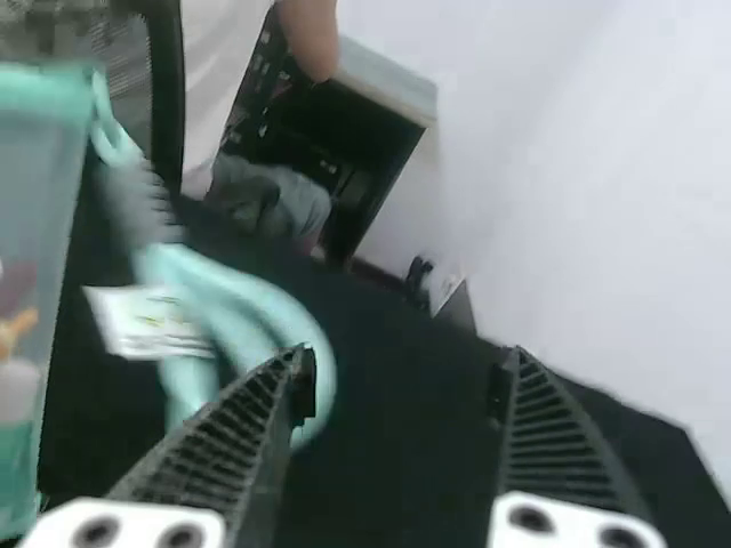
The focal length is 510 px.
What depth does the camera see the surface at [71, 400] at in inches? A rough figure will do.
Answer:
11 inches
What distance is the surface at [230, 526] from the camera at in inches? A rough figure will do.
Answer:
3 inches
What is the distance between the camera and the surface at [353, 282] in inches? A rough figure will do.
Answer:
19 inches
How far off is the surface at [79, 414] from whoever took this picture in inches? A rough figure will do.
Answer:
11 inches
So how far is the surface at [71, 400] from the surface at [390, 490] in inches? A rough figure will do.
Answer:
8 inches
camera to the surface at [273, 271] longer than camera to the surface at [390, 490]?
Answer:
yes
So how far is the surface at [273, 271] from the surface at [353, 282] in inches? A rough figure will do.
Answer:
3 inches
